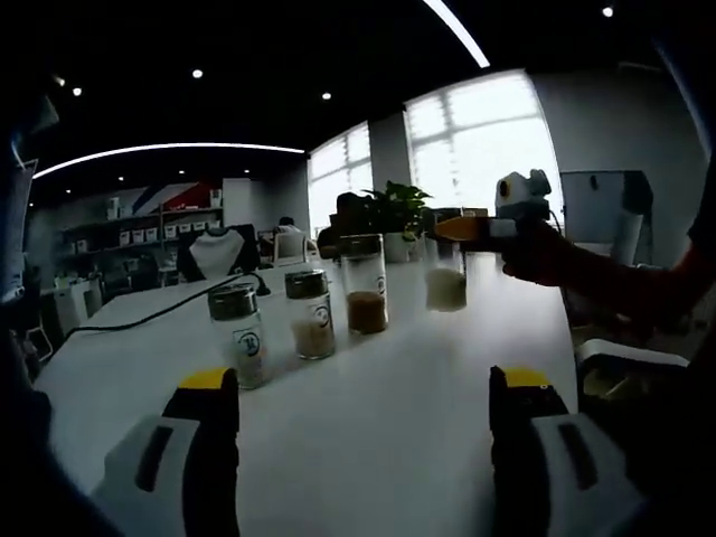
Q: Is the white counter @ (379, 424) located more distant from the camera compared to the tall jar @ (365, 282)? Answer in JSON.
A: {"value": false}
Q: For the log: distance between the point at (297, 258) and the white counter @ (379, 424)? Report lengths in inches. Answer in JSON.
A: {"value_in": 108.8}
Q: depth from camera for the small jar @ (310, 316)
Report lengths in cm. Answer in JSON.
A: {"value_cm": 22.0}
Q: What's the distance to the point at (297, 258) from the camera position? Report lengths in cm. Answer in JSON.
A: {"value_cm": 275.4}
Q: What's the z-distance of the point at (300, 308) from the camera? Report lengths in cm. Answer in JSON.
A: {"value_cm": 21.9}
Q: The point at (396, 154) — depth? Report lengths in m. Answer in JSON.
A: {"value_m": 2.755}
